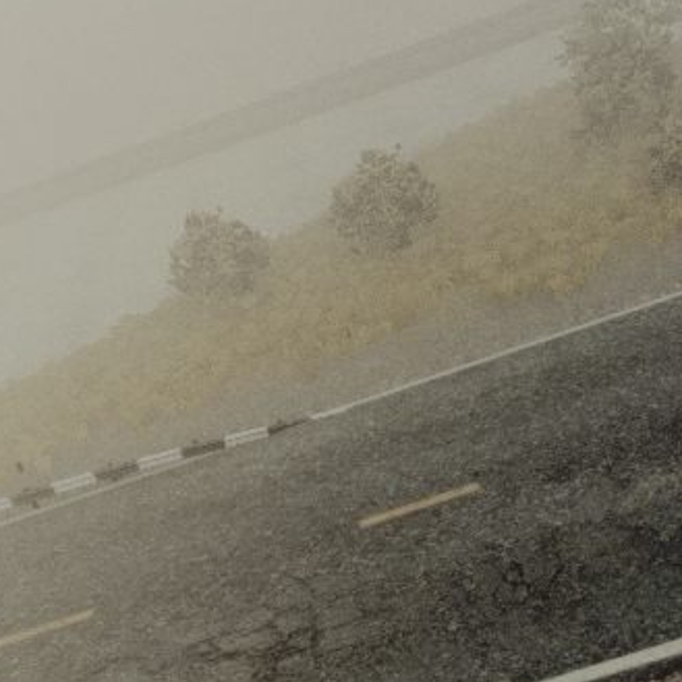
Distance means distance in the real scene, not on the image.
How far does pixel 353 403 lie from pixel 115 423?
6.63 m

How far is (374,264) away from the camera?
69.1 feet

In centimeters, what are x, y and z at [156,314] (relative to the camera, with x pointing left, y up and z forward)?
(618, 89, 2138)

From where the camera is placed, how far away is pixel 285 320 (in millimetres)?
18846

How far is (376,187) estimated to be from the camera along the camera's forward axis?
19.8 metres

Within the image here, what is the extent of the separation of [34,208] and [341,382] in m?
30.7

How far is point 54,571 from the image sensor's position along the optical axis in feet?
41.3

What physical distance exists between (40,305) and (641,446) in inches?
918

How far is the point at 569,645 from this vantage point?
9.49 metres

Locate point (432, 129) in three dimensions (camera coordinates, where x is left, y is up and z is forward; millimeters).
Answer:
(-3904, 9564, 31561)

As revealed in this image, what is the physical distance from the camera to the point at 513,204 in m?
21.2

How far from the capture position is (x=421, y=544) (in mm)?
11333

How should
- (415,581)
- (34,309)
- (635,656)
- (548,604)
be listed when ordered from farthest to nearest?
1. (34,309)
2. (415,581)
3. (548,604)
4. (635,656)

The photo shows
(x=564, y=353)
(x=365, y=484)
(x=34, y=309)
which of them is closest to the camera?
(x=365, y=484)

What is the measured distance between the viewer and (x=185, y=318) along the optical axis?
2157cm

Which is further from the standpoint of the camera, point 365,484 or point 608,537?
point 365,484

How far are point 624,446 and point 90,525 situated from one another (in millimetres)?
10587

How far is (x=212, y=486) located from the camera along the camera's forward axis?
542 inches

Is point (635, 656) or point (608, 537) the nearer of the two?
point (635, 656)

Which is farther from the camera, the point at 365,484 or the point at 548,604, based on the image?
the point at 365,484
